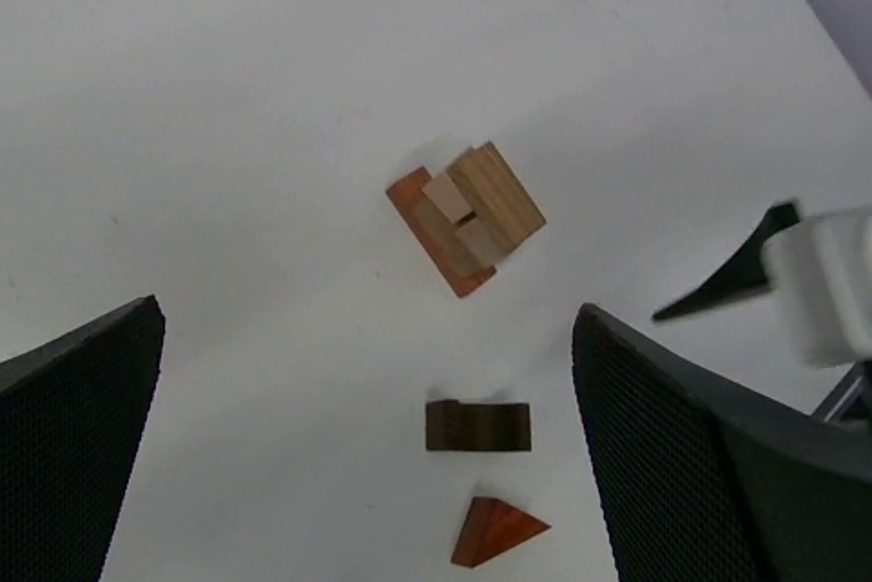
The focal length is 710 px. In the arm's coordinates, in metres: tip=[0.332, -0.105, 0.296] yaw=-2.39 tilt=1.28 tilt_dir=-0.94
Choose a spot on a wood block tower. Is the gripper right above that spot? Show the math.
Wood block tower: pixel (466, 214)
Going straight down, the gripper lands at: (193, 429)
Gap right in the image ≈ 0.139 m
Gap up in the image ≈ 0.127 m
Image right, in the arm's axes = (cos(yaw), sin(yaw)) = (cos(-2.39), sin(-2.39)) = (-0.731, -0.683)
Image up, in the arm's axes = (-sin(yaw), cos(yaw)) = (0.683, -0.731)
Move = gap right × image right + gap up × image up = 0.139 × (-0.731, -0.683) + 0.127 × (0.683, -0.731) = (-0.015, -0.188) m
Target = tip + move = (0.332, -0.105) + (-0.015, -0.188) = (0.317, -0.293) m
Length of the move = √((-0.015)² + (-0.188)²) = 0.189 m
Lined up (within 0.02 m)? 0.189 ≥ 0.02, so no
